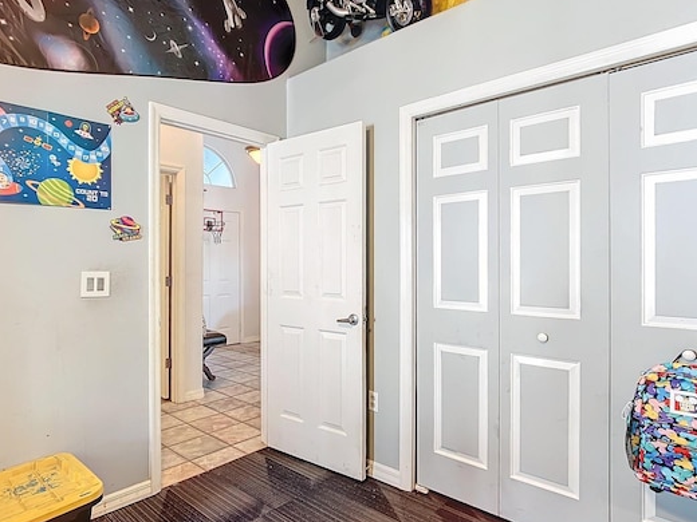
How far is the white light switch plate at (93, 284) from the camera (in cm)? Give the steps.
Opposite edges: (80, 284), (110, 284)
True size ~ 14.6 cm
Apparent size = 110 - 80 = 30 px
Focal length ~ 440 px
Depth = focal length * true size / apparent size = 440 * 14.6 / 30 = 214.1 cm
